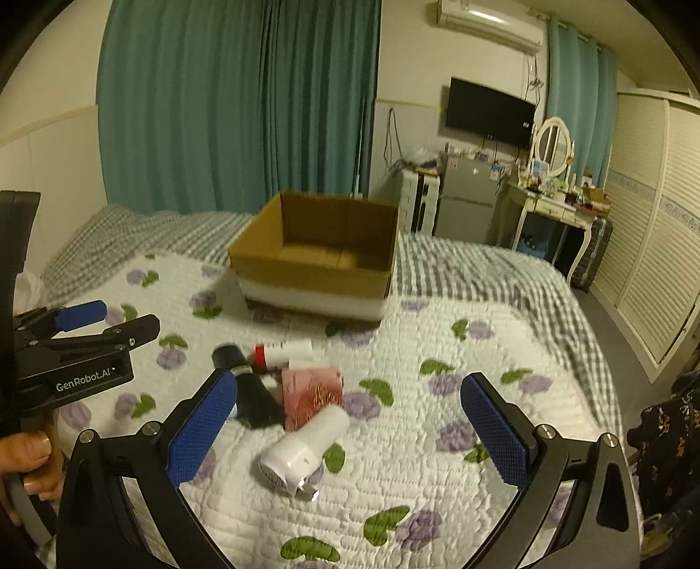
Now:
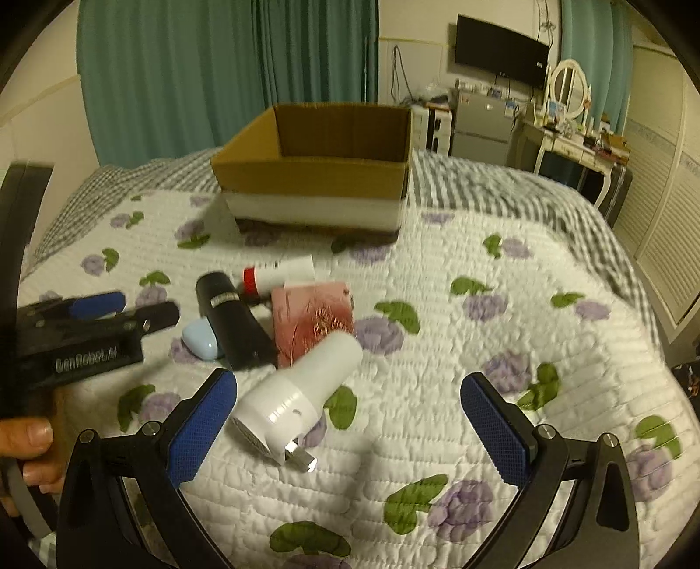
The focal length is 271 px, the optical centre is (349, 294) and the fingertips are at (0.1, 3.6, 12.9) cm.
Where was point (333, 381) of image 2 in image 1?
[329, 440]
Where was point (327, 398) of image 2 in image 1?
[324, 452]
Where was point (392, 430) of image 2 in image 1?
[370, 474]
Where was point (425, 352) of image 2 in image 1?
[397, 419]
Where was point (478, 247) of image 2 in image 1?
[447, 331]
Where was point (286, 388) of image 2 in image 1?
[297, 444]
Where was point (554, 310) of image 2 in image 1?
[501, 386]
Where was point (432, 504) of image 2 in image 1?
[398, 526]
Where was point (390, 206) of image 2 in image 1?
[375, 303]
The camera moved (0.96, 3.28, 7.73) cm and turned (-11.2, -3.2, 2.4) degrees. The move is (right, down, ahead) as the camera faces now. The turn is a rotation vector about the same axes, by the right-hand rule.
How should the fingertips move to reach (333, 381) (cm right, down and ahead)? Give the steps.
Match in image 1: (329, 440)
Lens distortion: too large to triangulate
Depth by eye ≈ 17.2 cm
Right of the camera ≈ -1.1 cm
Down from the camera ≈ 5.7 cm
From the fingertips = (right, down, depth) − fingertips = (-1.1, 5.7, 17.2) − (0.1, 3.6, 12.9) = (-1.2, 2.1, 4.3) cm
Would the fingertips close on that exact spot? no
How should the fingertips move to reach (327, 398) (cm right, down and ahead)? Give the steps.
Match in image 1: (324, 452)
Lens distortion: too large to triangulate
Depth by eye ≈ 16.7 cm
Right of the camera ≈ -1.4 cm
Down from the camera ≈ 6.8 cm
From the fingertips = (right, down, depth) − fingertips = (-1.4, 6.8, 16.7) − (0.1, 3.6, 12.9) = (-1.5, 3.2, 3.8) cm
Would the fingertips close on that exact spot? no
